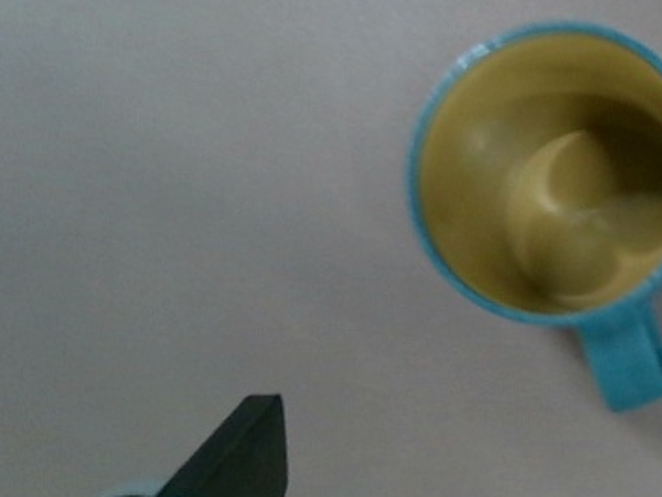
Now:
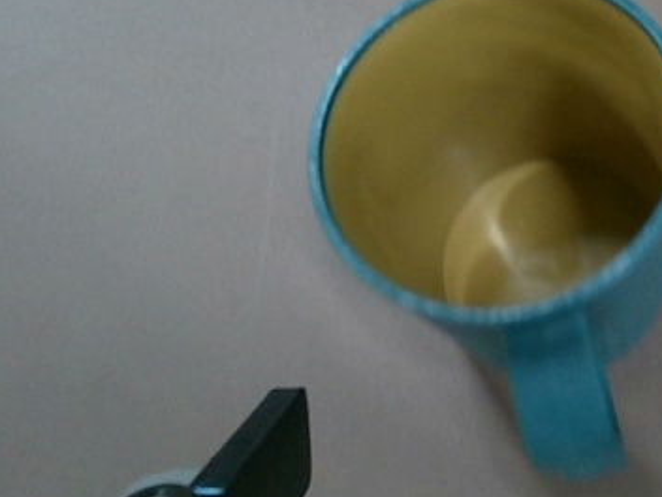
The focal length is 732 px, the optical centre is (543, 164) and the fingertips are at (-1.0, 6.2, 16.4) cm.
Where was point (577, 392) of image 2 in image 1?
[637, 355]
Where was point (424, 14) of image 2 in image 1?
[471, 77]
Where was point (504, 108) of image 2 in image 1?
[542, 107]
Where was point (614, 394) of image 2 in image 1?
[660, 327]
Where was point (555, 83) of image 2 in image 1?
[583, 86]
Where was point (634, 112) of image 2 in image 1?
[651, 106]
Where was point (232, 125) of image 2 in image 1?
[304, 124]
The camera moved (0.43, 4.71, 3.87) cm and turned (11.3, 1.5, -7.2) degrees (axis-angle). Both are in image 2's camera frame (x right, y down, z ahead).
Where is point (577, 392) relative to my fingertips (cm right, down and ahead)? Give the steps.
Same point in image 1: (637, 355)
Lens distortion: small
Corrected for the turn = (637, 355) rotated by (-11.3, -1.5, 7.2) degrees = (588, 529)
Disparity in y = 529 - 392 = 137 px
Pixels from centre = 529 - 164 = 365 px
Depth = (focal length * move down - pixels from centre * move ahead) / disparity = (732 * 4.71 - 365 * 3.87) / 137 = (3447.72 - 1412.55) / 137 = 2035.17 / 137 = 14.9 cm
Right of the camera = (x - centre x) * depth / focal length = (577 - 543) * 14.9 / 732 = 0.7 cm
Down from the camera = (y - centre y) * depth / focal length = (392 - 164) * 14.9 / 732 = 4.6 cm
Offset = (right, down, depth) - fingertips = (0.7, 4.6, 14.9) - (-1.0, 6.2, 16.4) = (1.7, -1.6, -1.5) cm
Would closing now pinch that exact spot? maybe
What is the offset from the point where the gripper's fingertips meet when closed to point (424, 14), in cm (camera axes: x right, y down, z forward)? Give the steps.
Same point in image 1: (471, 77)
Lens distortion: small
Corrected for the turn = (471, 77) rotated by (-11.3, -1.5, 7.2) degrees = (454, 212)
Disparity in y = 212 - 14 = 198 px
Pixels from centre = 212 - 164 = 48 px
Depth = (focal length * move down - pixels from centre * move ahead) / disparity = (732 * 4.71 - 48 * 3.87) / 198 = (3447.72 - 185.76) / 198 = 3261.96 / 198 = 16.5 cm
Right of the camera = (x - centre x) * depth / focal length = (424 - 543) * 16.5 / 732 = -2.7 cm
Down from the camera = (y - centre y) * depth / focal length = (14 - 164) * 16.5 / 732 = -3.4 cm
Offset = (right, down, depth) - fingertips = (-2.7, -3.4, 16.5) - (-1.0, 6.2, 16.4) = (-1.7, -9.6, 0.1) cm
Would closing now pinch that exact spot? no
